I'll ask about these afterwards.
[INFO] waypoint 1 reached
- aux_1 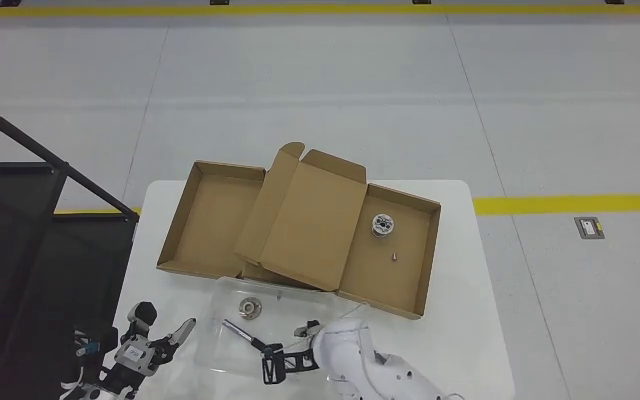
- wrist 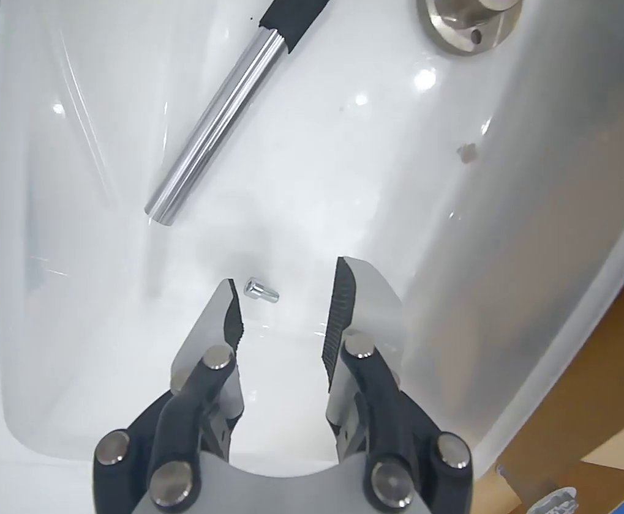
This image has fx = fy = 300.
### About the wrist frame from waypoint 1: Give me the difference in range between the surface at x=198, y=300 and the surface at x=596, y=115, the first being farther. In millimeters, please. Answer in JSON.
{"result_mm": 72}

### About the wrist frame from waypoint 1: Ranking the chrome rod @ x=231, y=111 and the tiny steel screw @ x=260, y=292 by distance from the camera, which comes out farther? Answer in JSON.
{"result": "tiny steel screw"}

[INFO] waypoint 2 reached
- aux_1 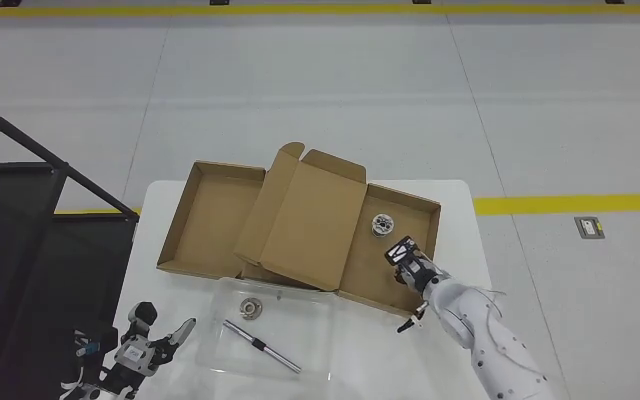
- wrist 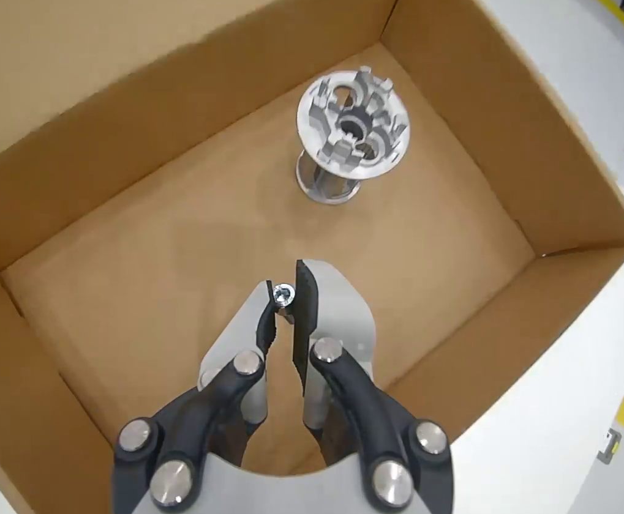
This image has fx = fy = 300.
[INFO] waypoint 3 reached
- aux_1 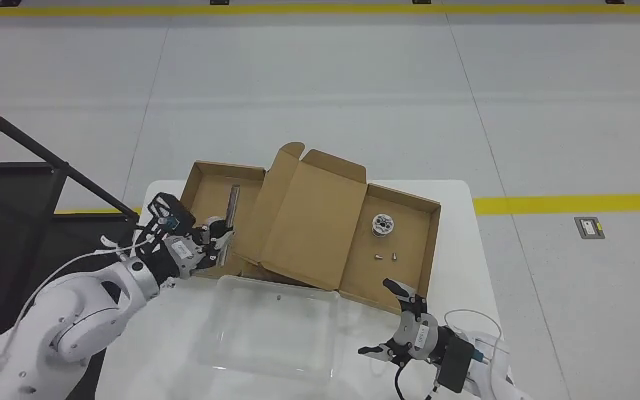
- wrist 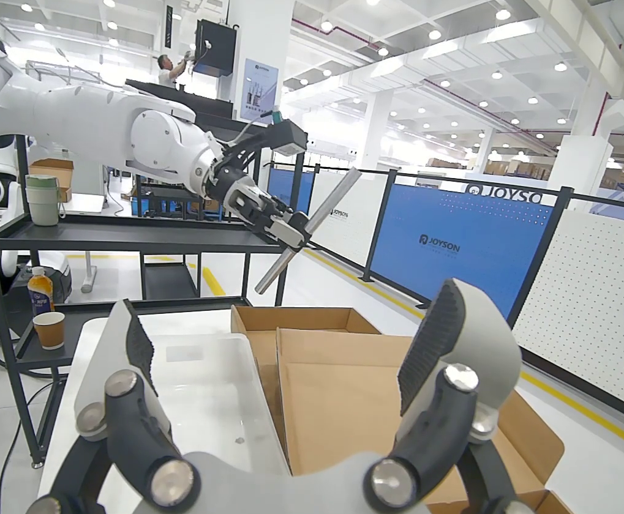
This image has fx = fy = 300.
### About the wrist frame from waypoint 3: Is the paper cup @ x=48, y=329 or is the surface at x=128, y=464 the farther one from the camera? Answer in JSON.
{"result": "paper cup @ x=48, y=329"}

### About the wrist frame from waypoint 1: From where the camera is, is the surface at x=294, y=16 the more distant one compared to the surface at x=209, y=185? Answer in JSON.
{"result": false}

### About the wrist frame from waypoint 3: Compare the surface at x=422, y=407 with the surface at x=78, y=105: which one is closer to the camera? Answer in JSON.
{"result": "surface at x=422, y=407"}

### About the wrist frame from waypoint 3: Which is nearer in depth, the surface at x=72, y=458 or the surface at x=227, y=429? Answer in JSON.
{"result": "surface at x=72, y=458"}

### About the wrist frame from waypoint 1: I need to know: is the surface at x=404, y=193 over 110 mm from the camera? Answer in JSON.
{"result": true}

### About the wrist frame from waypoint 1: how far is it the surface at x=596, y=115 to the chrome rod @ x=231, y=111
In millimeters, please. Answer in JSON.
{"result_mm": 160}

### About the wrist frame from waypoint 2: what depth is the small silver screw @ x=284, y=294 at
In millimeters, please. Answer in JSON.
{"result_mm": 118}

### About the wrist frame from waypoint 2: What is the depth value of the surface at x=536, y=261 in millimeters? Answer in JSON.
{"result_mm": 210}

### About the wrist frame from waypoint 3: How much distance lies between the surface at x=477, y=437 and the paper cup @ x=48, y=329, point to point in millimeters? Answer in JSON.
{"result_mm": 1070}

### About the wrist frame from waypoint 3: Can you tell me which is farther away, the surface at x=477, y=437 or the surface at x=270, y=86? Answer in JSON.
{"result": "surface at x=270, y=86"}

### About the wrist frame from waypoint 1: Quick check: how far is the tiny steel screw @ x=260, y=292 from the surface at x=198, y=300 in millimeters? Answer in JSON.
{"result_mm": 40}

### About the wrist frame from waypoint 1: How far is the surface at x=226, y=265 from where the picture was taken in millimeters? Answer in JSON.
{"result_mm": 181}

